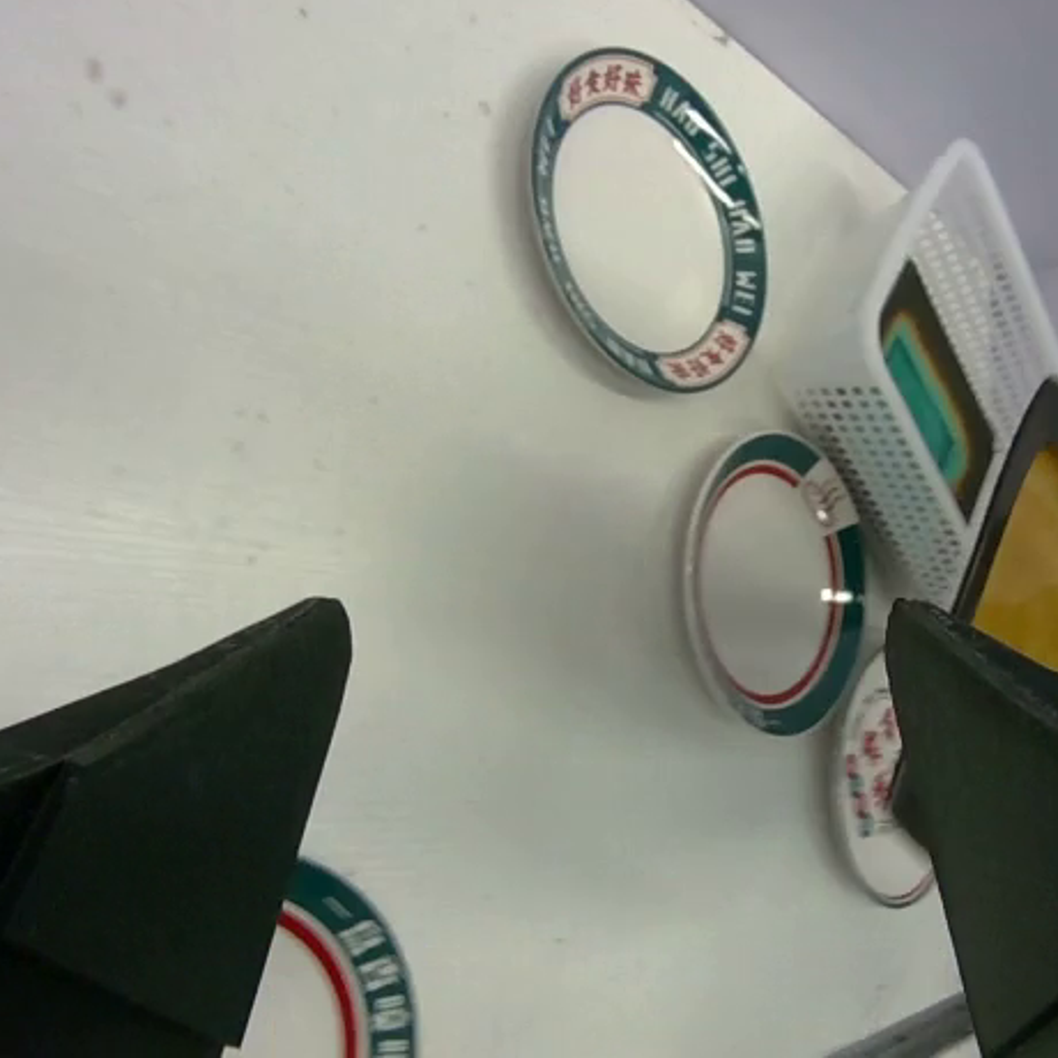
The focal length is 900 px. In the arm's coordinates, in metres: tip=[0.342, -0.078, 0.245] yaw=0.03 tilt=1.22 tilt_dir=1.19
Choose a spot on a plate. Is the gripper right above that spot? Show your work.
Plate: pixel (647, 217)
Where the gripper would land: (119, 638)
Error right in the picture ≈ 0.259 m
Error up in the picture ≈ 0.248 m
Picture right, in the arm's axes = (cos(yaw), sin(yaw)) = (cos(0.03), sin(0.03)) = (1.000, 0.030)
Picture up, in the arm's axes = (-sin(yaw), cos(yaw)) = (-0.030, 1.000)
Move = error right × picture right + error up × picture up = 0.259 × (1.000, 0.030) + 0.248 × (-0.030, 1.000) = (0.252, 0.256) m
Goal = tip + move = (0.342, -0.078) + (0.252, 0.256) = (0.594, 0.178) m
Distance to move = √(0.252² + 0.256²) = 0.359 m
Lined up (within 0.02 m)? 0.359 ≥ 0.02, so no
